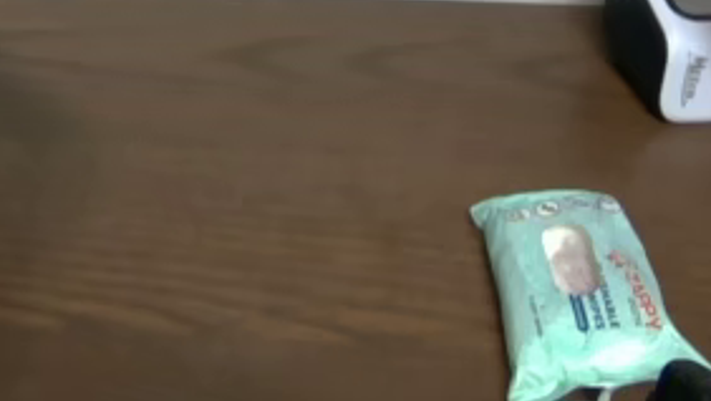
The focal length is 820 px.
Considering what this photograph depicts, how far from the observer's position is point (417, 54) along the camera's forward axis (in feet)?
1.910

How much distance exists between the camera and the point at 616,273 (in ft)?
1.261

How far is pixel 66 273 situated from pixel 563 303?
0.232 m

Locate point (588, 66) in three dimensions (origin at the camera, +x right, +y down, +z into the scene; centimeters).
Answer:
(16.1, -9.5, 59.0)

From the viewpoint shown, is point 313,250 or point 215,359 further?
point 313,250

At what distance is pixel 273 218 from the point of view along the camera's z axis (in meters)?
0.442

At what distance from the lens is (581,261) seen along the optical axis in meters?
0.390

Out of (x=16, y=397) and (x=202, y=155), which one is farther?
(x=202, y=155)

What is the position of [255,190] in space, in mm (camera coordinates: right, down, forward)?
(-57, -6, 458)

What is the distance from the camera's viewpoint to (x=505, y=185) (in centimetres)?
48.3

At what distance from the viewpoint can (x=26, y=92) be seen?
505 mm

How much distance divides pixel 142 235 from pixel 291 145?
11.3cm

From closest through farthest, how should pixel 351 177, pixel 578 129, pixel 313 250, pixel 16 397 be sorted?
1. pixel 16 397
2. pixel 313 250
3. pixel 351 177
4. pixel 578 129

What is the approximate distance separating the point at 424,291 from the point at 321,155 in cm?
11.5

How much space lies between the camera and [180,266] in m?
0.409

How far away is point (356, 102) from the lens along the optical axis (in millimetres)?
532

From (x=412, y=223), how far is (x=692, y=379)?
35.9 centimetres
